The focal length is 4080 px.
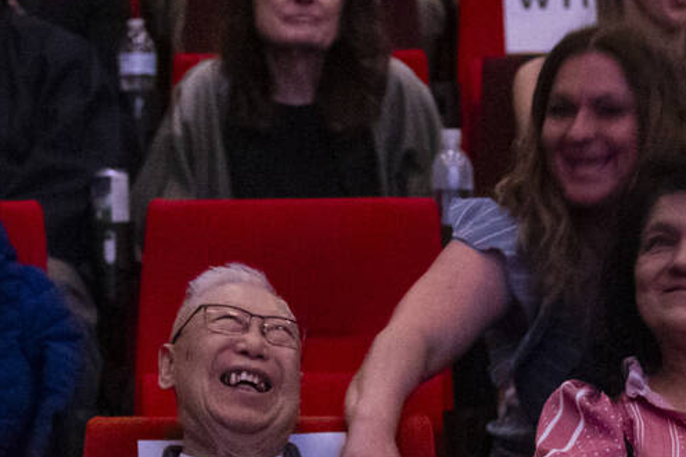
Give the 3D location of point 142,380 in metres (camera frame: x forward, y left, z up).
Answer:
(6.91, 0.34, -0.26)

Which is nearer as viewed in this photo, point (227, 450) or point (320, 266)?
point (227, 450)

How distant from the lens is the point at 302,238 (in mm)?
7099

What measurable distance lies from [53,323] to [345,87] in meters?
1.54

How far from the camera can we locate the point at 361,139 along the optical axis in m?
8.48

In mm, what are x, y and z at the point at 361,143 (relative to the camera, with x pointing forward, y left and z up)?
(8473, -37, 177)

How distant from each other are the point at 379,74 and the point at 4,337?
5.55ft

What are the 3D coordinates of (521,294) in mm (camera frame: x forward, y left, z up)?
(6218, -272, -100)

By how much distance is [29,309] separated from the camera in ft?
23.5

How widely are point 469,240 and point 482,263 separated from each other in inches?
2.5

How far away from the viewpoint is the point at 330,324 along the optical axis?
7100 millimetres

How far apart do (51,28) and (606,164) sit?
3.02 metres

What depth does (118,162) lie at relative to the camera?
8.78m

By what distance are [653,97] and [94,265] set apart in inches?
92.4

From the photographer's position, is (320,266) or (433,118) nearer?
(320,266)

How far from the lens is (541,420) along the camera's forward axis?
18.0 feet

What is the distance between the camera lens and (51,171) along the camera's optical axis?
8532 mm

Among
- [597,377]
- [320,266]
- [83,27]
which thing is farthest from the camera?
[83,27]

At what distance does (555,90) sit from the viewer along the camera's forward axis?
20.9ft

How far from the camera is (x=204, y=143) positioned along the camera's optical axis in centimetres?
846

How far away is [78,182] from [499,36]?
1971 millimetres

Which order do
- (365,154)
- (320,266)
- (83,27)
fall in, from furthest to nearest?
1. (83,27)
2. (365,154)
3. (320,266)
